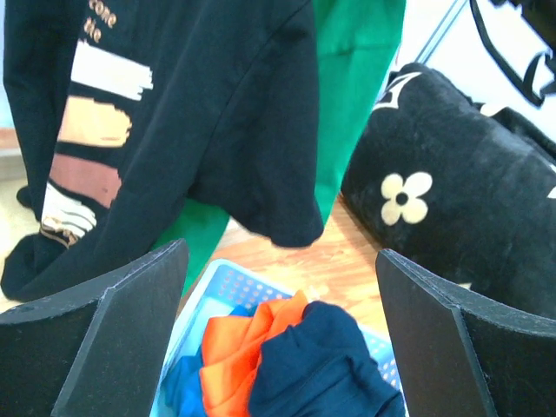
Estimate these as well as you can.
Checking: how far is pixel (195, 317) from my camera right now?
[1] 21 centimeters [2] 44 centimeters
Answer: 2
What is the Euclidean distance between pixel (307, 101) and pixel (195, 317)?
[1] 60 centimeters [2] 17 centimeters [3] 111 centimeters [4] 32 centimeters
Answer: 4
distance camera pixel (417, 278)
[1] 11 centimeters [2] 18 centimeters
Answer: 1
Say the depth of pixel (307, 101).
[1] 12 centimeters [2] 6 centimeters [3] 24 centimeters
Answer: 3
I'd like the distance from the camera to pixel (437, 81).
[1] 43 centimeters [2] 116 centimeters [3] 192 centimeters [4] 70 centimeters
Answer: 4
